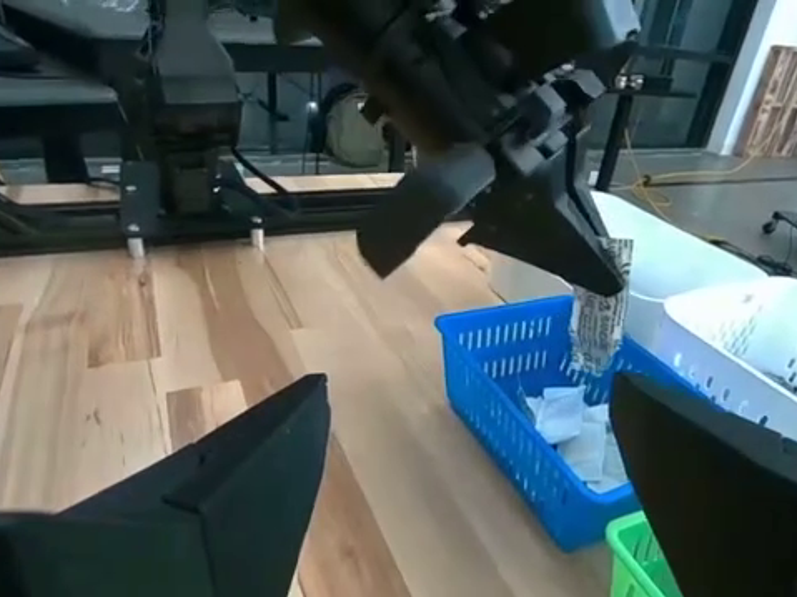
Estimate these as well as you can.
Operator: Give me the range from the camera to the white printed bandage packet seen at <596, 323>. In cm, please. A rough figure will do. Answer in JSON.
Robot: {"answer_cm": 26}
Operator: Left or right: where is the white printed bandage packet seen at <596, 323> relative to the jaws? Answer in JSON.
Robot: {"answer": "right"}
